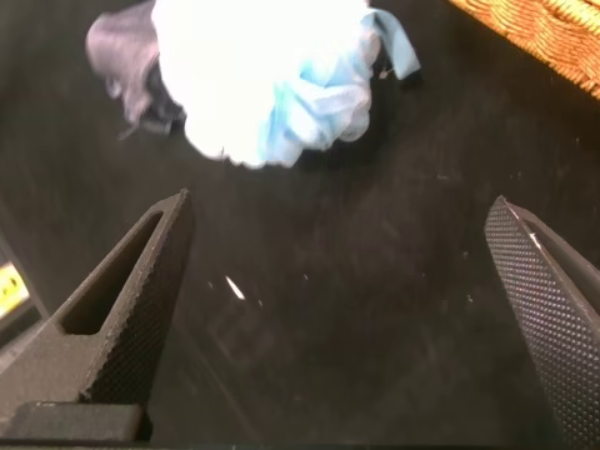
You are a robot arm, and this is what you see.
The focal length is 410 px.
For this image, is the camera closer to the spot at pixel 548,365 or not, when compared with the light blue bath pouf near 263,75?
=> yes
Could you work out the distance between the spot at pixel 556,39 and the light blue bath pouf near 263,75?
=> 16.4 cm
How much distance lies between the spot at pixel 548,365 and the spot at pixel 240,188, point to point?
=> 27.7 cm
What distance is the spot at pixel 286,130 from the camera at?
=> 25.2 cm
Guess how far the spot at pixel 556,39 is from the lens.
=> 22.0 cm
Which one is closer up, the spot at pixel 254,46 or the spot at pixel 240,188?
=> the spot at pixel 254,46
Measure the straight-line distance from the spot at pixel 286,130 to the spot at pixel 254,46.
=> 5.1 cm
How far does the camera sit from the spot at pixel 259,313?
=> 32.5 cm
